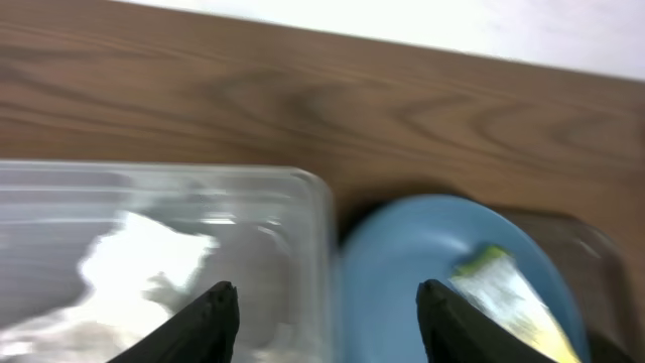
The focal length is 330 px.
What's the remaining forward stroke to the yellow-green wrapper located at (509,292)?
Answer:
11.6 centimetres
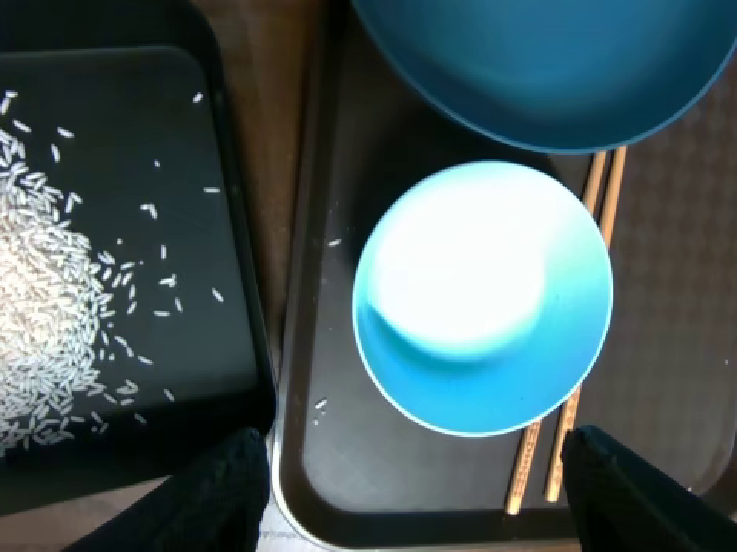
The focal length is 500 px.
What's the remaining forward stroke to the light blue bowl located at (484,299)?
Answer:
15.9 centimetres
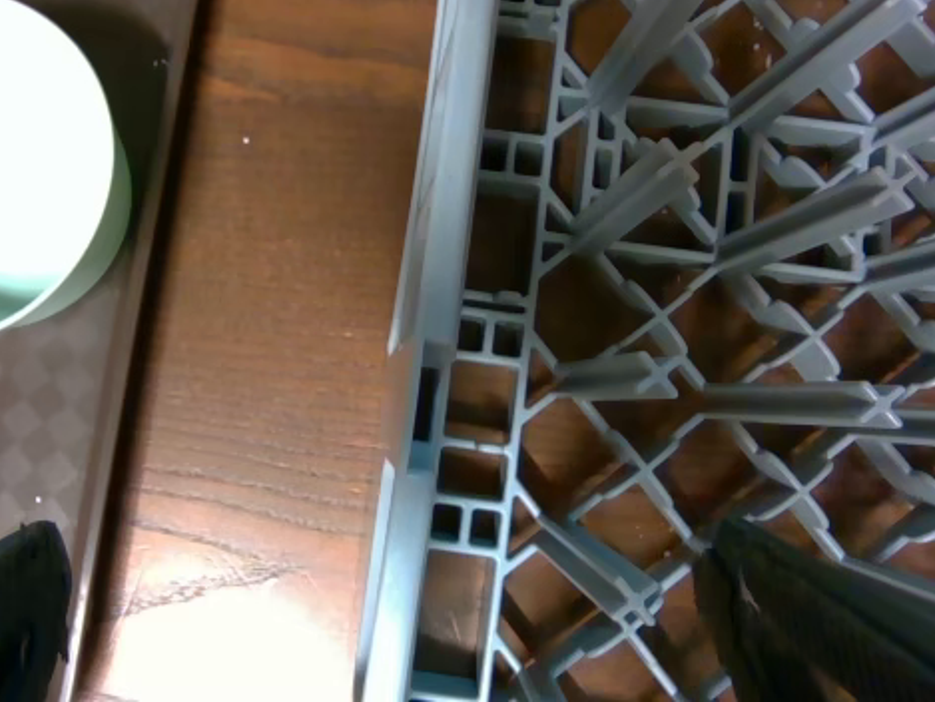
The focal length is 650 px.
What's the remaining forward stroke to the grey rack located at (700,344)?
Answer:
15.2 centimetres
